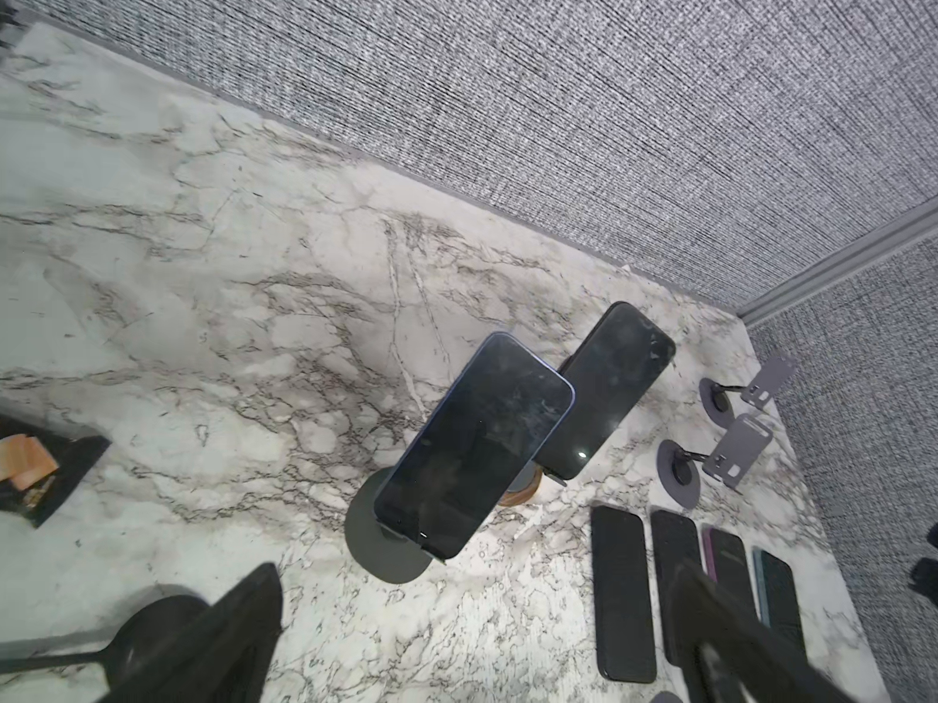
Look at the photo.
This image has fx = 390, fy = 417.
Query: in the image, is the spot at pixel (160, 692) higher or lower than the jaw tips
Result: In the image, the spot at pixel (160, 692) appears lower than the jaw tips.
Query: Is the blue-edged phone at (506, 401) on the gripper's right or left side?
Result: In this image, the blue-edged phone at (506, 401) sits on the gripper's right.
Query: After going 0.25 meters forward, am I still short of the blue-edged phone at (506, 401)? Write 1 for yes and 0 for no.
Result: 0
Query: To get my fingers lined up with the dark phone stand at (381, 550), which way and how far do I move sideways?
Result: The left/right displacement of the dark phone stand at (381, 550) relative to the tool tip is 0.069 meters left.
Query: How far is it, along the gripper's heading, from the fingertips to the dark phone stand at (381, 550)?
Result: Counting only the direction the gripper points, the dark phone stand at (381, 550) is ahead of the jaw tips by 0.149 meters.
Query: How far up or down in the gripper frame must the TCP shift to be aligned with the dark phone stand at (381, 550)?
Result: For the arm to point straight at the dark phone stand at (381, 550), its up/down shift in gripper coordinates is 0.177 meters down.
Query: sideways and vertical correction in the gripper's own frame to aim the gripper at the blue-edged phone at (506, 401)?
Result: The in-plane displacement from the gripper axis to the blue-edged phone at (506, 401) amounts to 0.024 meters right and 0.047 meters down.
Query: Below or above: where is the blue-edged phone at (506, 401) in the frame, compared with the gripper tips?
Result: In the frame, the blue-edged phone at (506, 401) is above the gripper tips.
